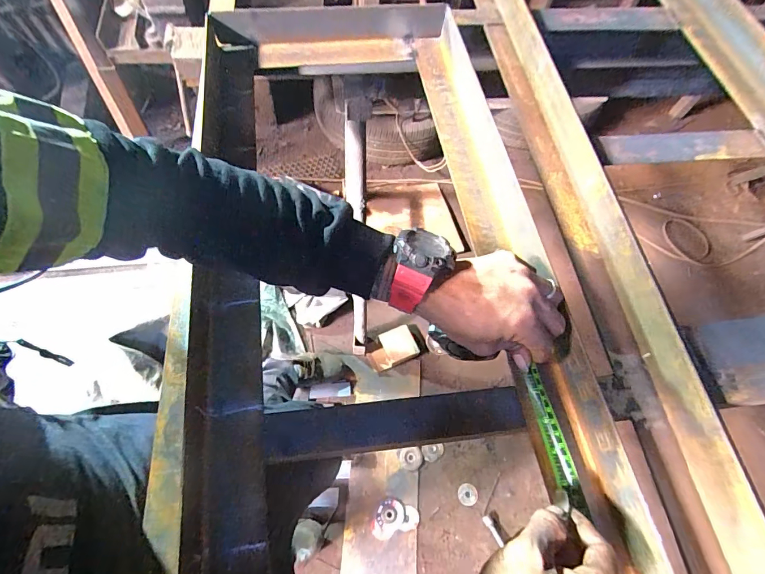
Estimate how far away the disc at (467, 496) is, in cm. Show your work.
Edges: (467, 482), (467, 507)
True span ≈ 7.6 cm
Span in pixels = 507 - 482 = 25 px
Focal length ≈ 380 px
Depth = focal length × true span / span in pixels = 380 × 7.6 / 25 = 115.5 cm
